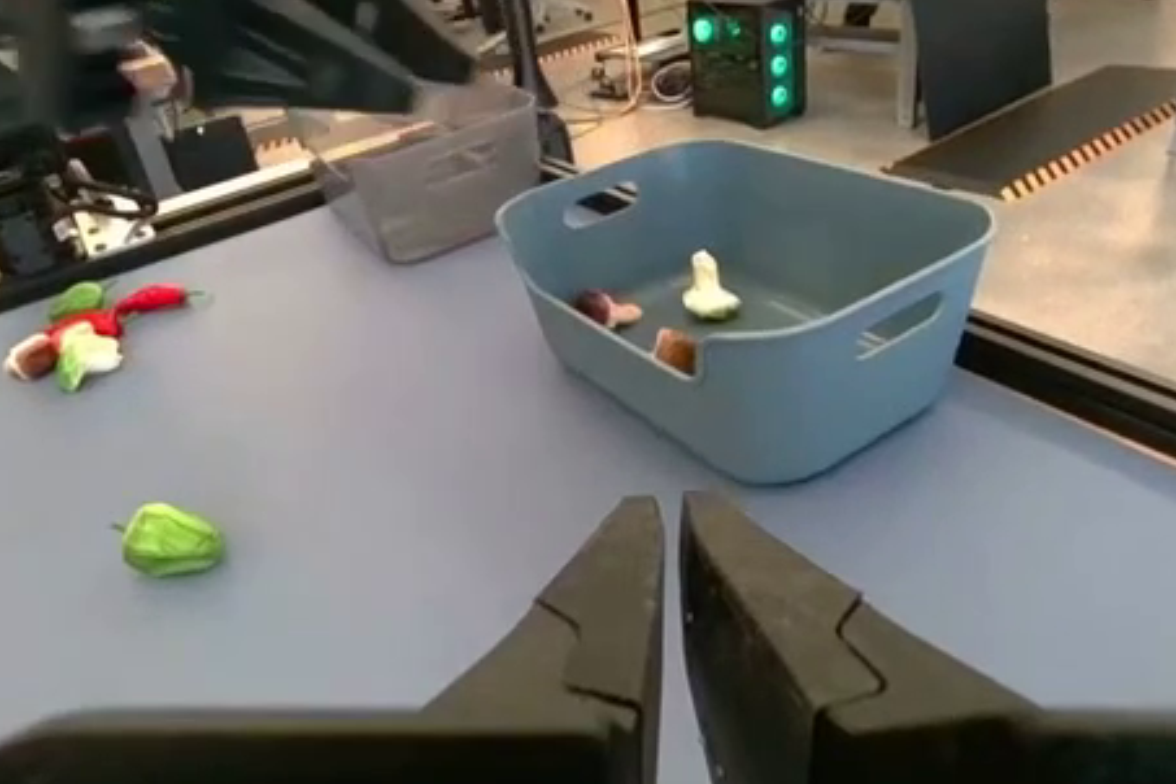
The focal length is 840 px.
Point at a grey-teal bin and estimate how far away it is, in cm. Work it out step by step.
Location: (847, 250)
Endpoints: (515, 258), (951, 362)
Size in the image = √((951 - 515)² + (362 - 258)²) = 448 px
True size ≈ 21.2 cm
Depth = focal length × true size / size in the image = 840 × 21.2 / 448 = 39.8 cm
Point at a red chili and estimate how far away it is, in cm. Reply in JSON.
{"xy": [154, 297], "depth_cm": 58.5}
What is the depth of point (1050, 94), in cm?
374.2
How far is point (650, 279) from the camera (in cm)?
48.5
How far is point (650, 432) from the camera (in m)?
0.386
